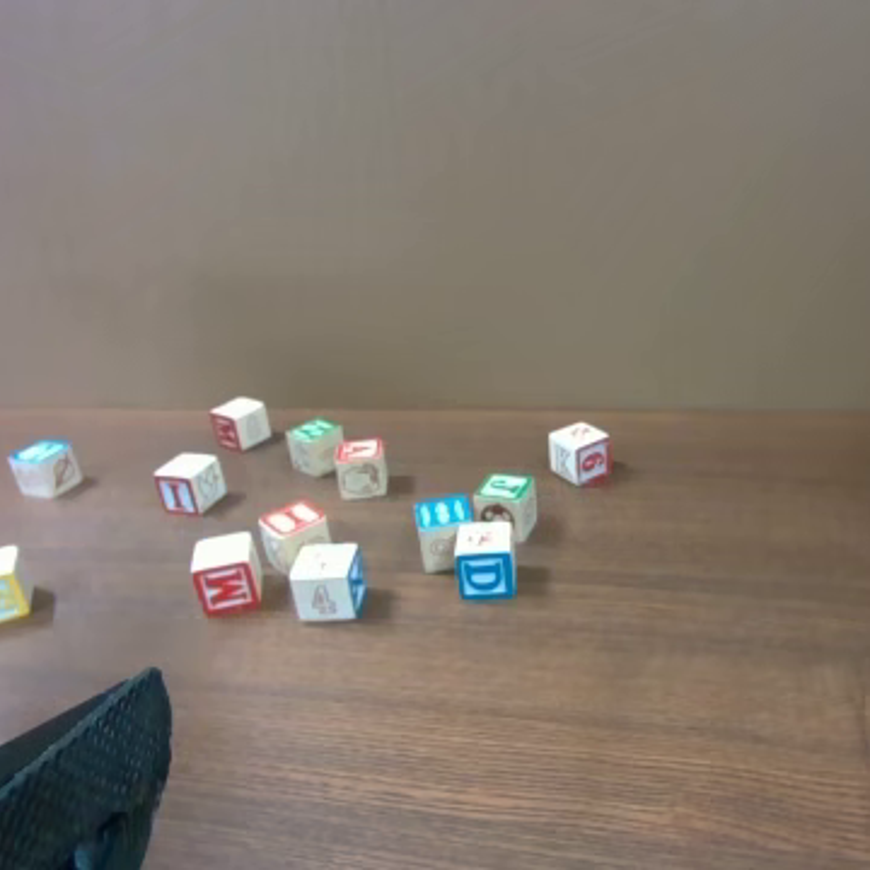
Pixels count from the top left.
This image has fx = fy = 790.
remaining stroke from the jaw tips to the red-faced cube seen at (225, 569) - 271 millimeters
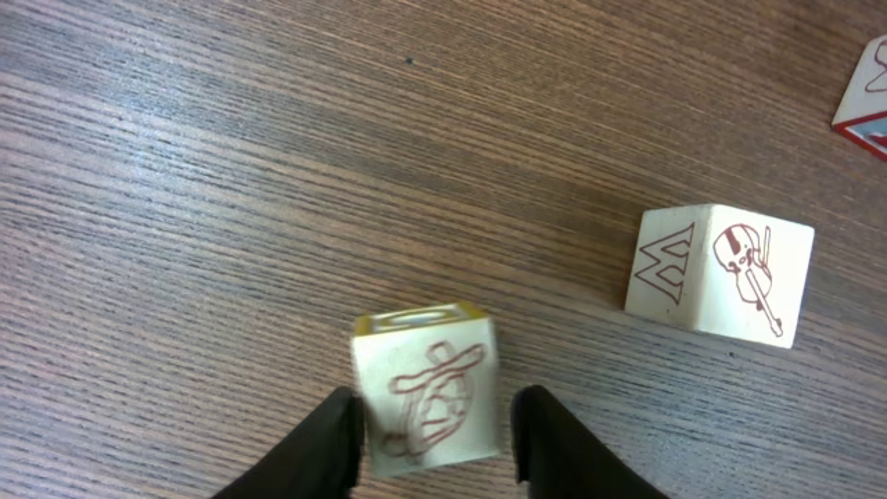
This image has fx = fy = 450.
remaining stroke from the jaw tips to the red-faced cube seen at (861, 118) - 70 millimeters
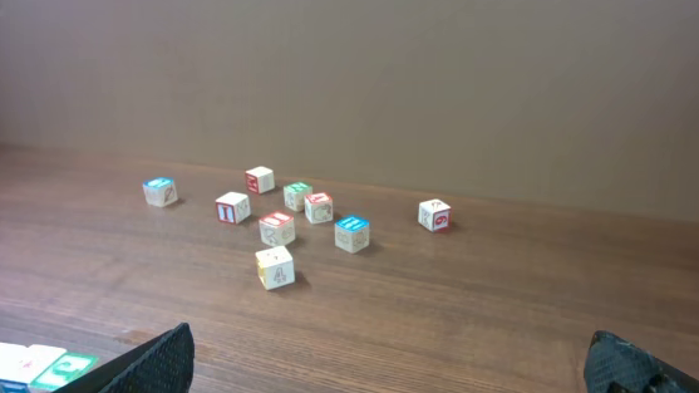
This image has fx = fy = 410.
remaining stroke from the jaw tips to the cream cube seen at (434, 210) - 394 millimeters
